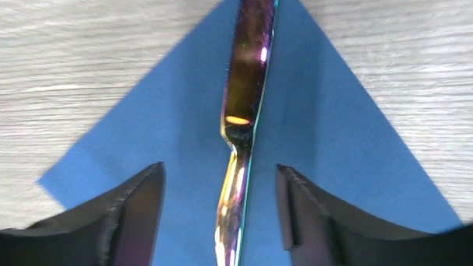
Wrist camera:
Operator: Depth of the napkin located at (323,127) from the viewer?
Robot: 6 inches
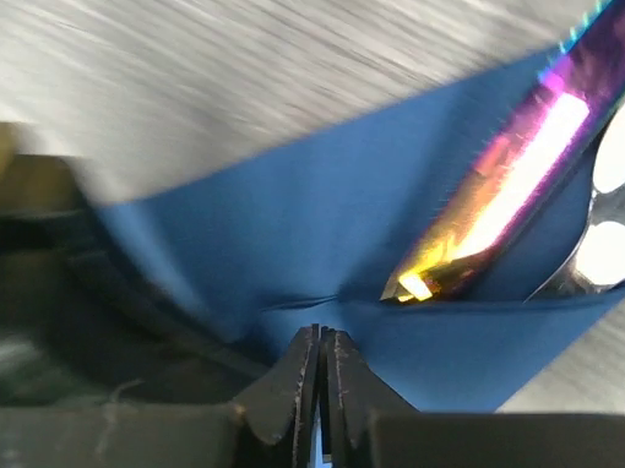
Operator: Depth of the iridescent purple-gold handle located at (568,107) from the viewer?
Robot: 4 inches
